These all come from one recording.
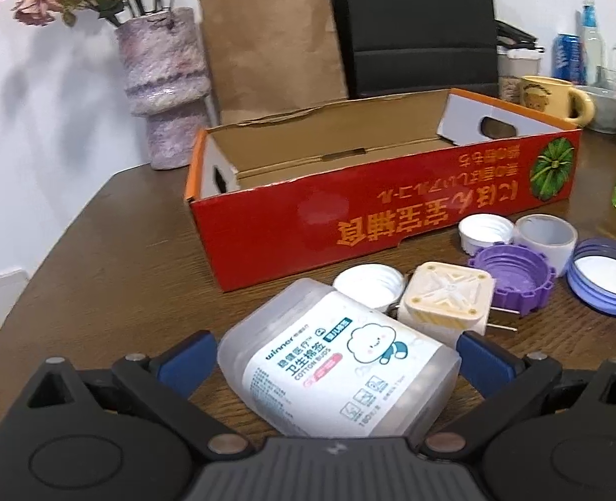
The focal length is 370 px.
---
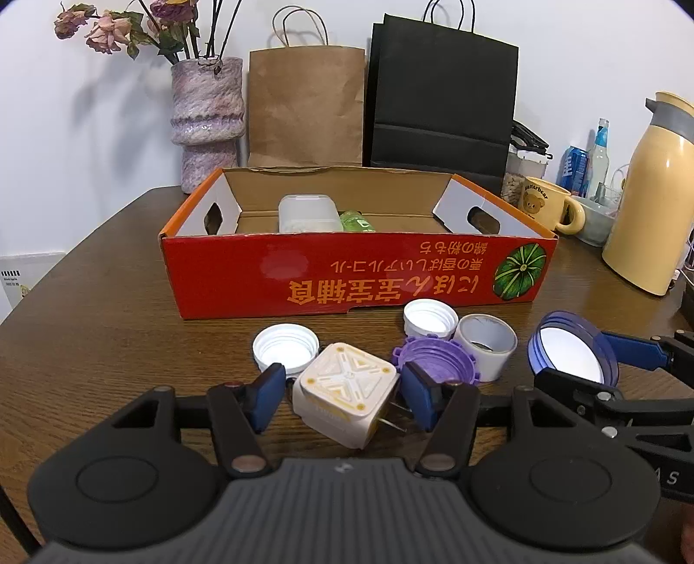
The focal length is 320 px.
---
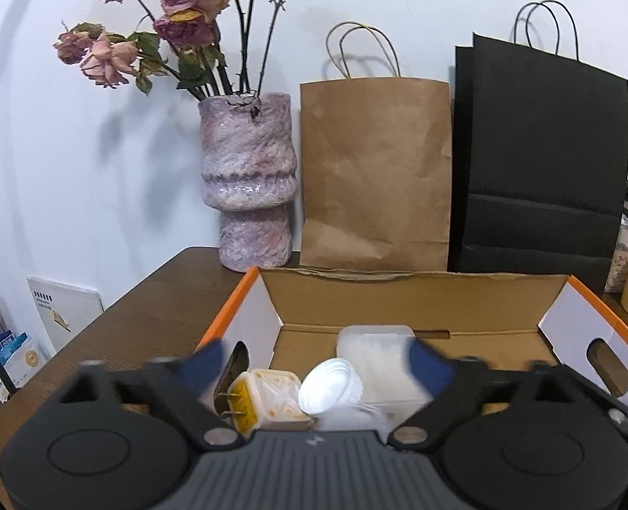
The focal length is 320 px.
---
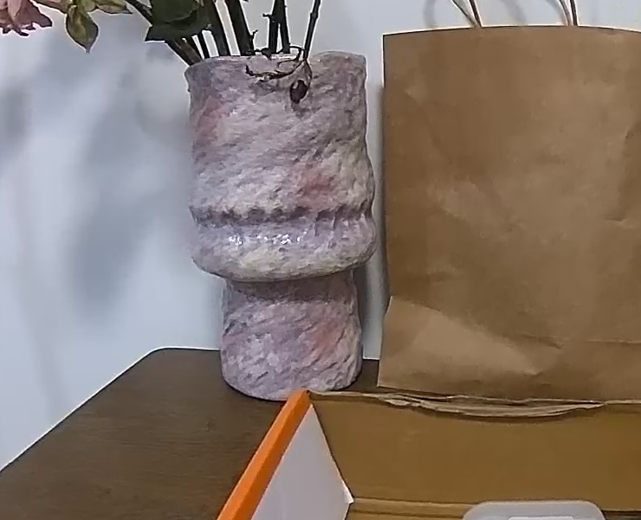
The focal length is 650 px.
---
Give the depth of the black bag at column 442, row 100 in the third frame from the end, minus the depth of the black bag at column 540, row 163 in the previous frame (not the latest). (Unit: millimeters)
143 mm
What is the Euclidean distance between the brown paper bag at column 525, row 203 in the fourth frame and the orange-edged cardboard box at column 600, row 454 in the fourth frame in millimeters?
roughly 191 mm
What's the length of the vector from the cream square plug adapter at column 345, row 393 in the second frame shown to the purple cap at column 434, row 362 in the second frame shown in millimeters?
roughly 81 mm
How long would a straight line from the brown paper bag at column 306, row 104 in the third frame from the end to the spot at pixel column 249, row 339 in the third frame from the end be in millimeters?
roughly 443 mm
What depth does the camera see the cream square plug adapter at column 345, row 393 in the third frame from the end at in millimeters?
roughly 136 mm
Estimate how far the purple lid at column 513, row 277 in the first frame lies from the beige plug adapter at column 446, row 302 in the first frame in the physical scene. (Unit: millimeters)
roughly 71 mm
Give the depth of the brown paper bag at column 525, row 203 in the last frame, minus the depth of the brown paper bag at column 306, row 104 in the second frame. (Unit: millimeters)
-66 mm
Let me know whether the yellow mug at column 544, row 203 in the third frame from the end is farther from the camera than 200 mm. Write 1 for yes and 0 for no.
1
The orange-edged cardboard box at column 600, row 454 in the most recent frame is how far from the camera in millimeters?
roughly 288 mm
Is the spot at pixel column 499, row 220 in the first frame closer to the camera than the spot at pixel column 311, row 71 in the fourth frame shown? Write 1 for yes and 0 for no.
1
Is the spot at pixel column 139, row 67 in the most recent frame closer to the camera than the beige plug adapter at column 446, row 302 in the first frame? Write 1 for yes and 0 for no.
0
